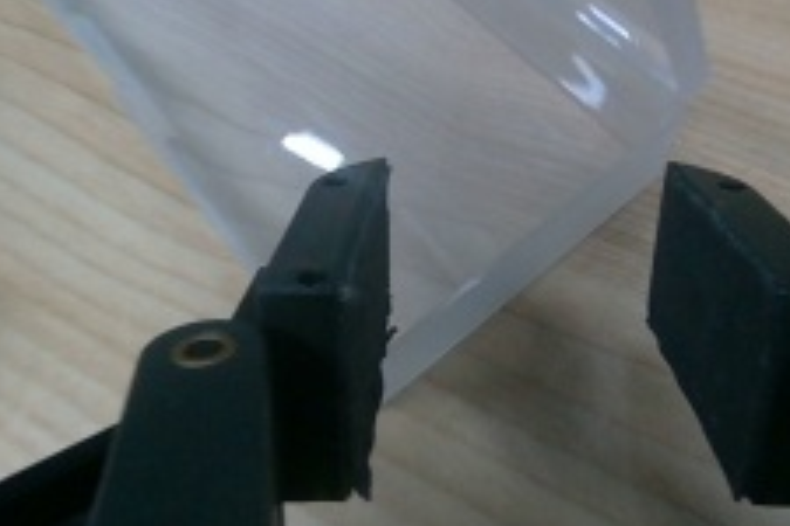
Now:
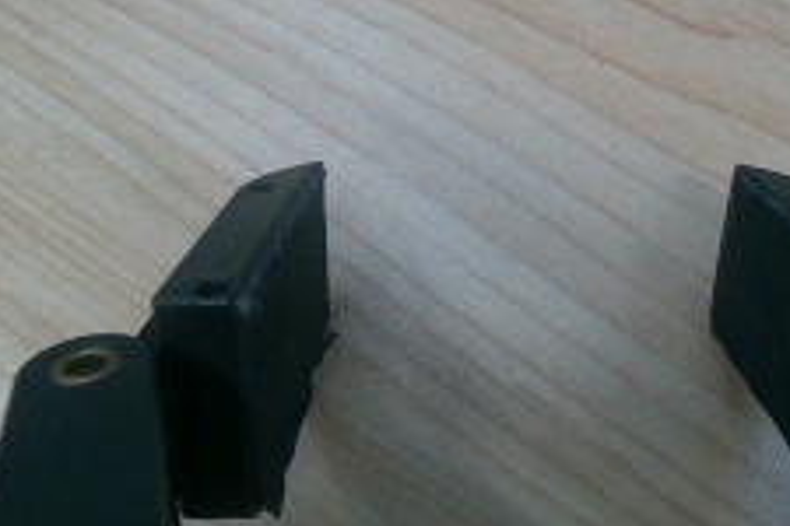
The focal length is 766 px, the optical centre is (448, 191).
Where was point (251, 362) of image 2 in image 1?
on the gripper
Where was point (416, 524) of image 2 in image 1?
out of view
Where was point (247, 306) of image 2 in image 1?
on the gripper
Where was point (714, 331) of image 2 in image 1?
on the gripper
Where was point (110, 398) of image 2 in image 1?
on the gripper
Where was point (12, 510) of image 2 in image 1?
on the gripper
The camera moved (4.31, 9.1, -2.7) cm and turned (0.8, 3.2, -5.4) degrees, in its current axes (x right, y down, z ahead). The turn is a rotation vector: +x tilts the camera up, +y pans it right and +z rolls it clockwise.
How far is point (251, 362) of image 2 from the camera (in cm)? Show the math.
Match in image 1: it moves with the camera, so can't triangulate
Depth ≈ 6.5 cm
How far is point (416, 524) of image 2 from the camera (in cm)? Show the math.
Match in image 1: out of view, so can't triangulate
Depth ≈ 9.4 cm
